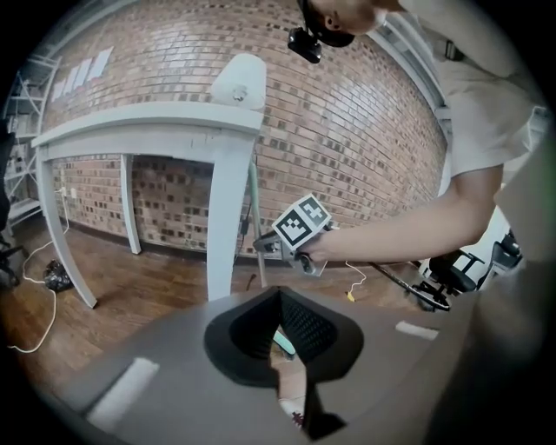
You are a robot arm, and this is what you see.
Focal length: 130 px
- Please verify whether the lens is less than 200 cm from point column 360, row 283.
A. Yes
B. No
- A.
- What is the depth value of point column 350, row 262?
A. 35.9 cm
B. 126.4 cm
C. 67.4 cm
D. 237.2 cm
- B.
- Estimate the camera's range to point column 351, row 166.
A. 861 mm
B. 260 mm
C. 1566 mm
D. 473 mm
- A.
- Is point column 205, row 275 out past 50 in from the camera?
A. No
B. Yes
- A.
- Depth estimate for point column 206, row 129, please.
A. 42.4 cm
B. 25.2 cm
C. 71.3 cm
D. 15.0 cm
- D.
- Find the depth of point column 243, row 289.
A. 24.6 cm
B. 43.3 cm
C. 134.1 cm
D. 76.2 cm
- D.
